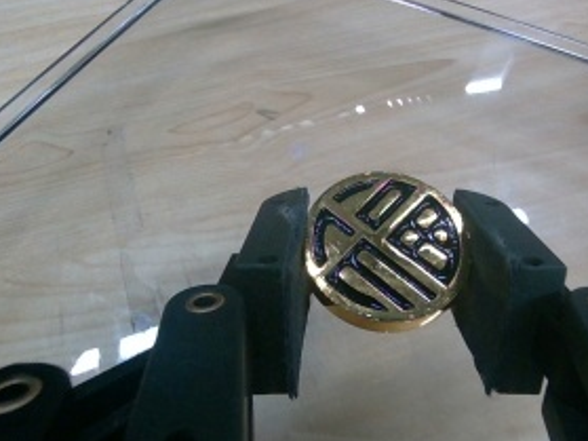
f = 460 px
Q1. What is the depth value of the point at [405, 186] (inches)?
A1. Estimated at 3.8 inches.

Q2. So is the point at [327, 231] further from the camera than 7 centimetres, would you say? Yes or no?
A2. yes

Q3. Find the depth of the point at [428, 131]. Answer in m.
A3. Looks like 0.188 metres.

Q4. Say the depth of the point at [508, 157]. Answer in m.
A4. It's 0.179 metres away.

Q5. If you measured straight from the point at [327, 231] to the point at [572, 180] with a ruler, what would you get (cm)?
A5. It's about 13.0 centimetres.

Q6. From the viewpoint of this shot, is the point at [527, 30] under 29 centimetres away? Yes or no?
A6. yes

